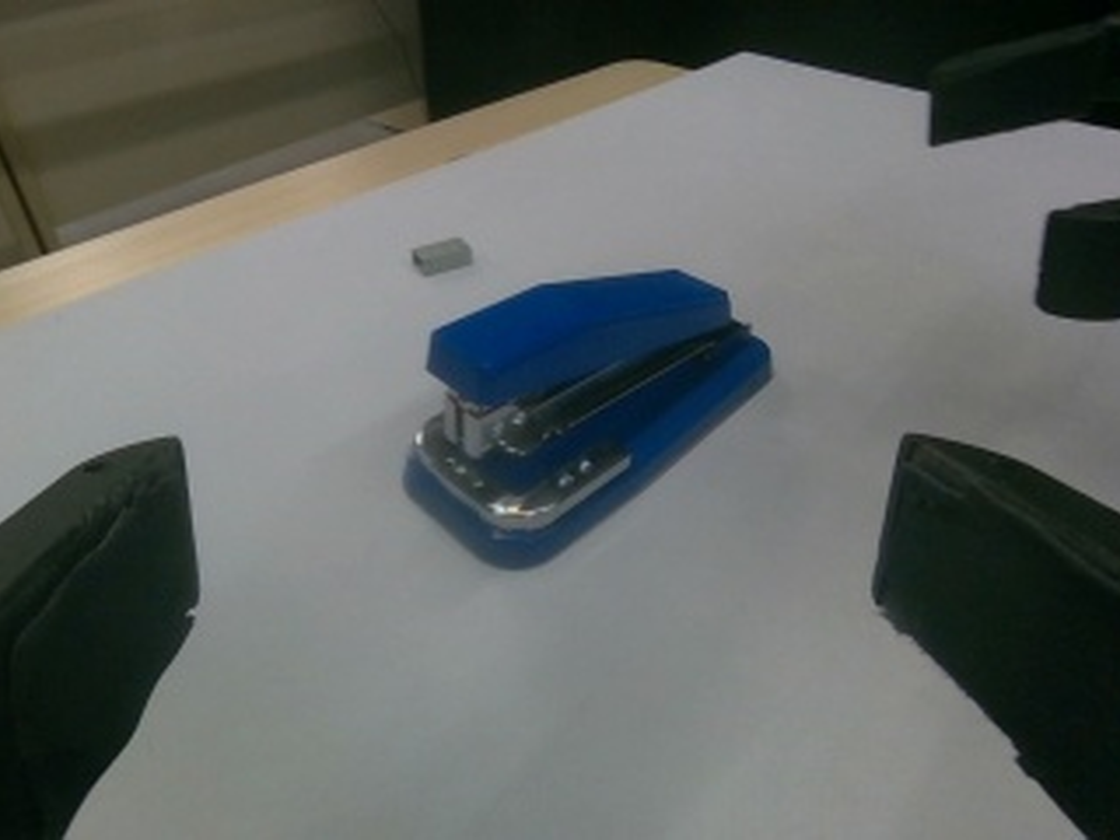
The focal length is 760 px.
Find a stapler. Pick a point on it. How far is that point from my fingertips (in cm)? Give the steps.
Where the fingertips would meet: at (520, 471), depth ≈ 11.4 cm
Stapler: at (596, 369), depth ≈ 21.5 cm
Ahead = object depth − fingertip depth = 21.5 − 11.4 = 10.1 cm
Right of the fingertips ≈ 3.0 cm
Down from the fingertips ≈ -2.2 cm
Distance = √(ahead² + right² + down²) = √(10.1² + 3.0² + (-2.2)²) = 10.8 cm
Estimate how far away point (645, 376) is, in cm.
23.7
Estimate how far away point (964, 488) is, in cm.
7.7
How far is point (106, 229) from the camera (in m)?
1.409
